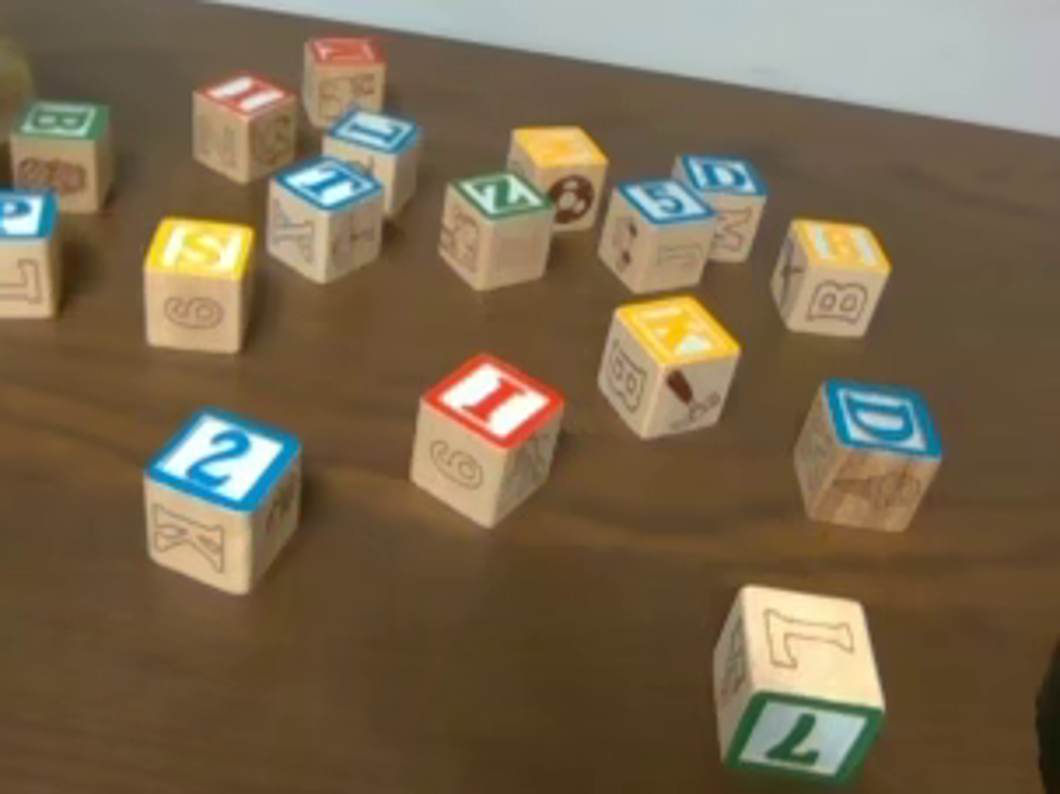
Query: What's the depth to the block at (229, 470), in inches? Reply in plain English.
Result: The estimated depth of the block at (229, 470) from the camera is 11.0 in.
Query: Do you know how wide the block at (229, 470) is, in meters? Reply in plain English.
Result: To grasp the block at (229, 470), the gripper must open about 0.040 m.
